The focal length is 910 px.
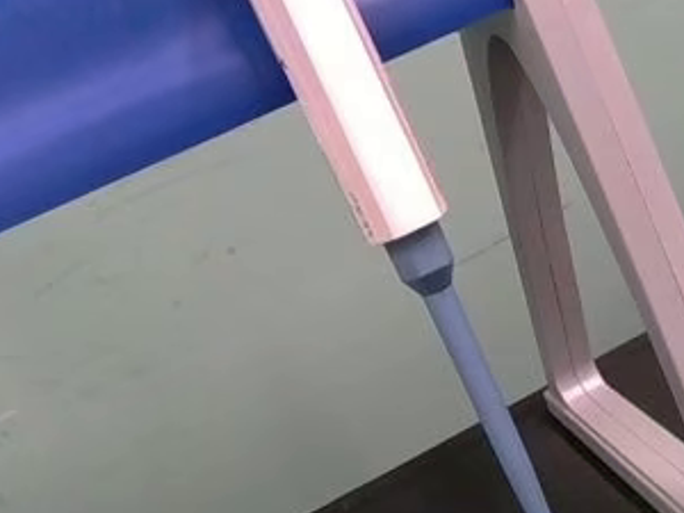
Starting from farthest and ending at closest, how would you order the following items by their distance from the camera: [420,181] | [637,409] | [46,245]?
1. [46,245]
2. [637,409]
3. [420,181]

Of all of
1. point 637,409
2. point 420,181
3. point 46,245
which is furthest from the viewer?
point 46,245

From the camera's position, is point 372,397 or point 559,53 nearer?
point 559,53

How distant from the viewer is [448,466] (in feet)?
1.325

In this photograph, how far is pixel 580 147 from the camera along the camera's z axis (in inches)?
10.15

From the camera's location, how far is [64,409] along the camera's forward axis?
681 mm

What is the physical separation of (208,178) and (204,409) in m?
0.181

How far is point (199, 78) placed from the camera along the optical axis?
0.246 meters

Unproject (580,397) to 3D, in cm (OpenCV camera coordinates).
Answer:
(10.3, 6.1, 38.5)

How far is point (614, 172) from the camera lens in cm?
25.6

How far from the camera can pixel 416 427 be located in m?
0.762

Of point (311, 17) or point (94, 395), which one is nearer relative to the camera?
point (311, 17)

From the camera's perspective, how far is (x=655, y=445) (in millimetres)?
344

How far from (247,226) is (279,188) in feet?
0.123

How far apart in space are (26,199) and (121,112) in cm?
3.4

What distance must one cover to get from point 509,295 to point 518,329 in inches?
1.33

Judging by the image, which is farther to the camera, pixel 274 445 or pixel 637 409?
pixel 274 445

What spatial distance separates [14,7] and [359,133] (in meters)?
0.099

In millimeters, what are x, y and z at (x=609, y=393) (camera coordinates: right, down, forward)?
(116, 59, 383)

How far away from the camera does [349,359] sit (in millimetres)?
731

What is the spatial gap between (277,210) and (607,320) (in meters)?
0.309

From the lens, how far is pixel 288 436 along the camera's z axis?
73.4 centimetres

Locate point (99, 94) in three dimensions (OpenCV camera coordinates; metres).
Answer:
(-0.063, -0.042, 0.243)
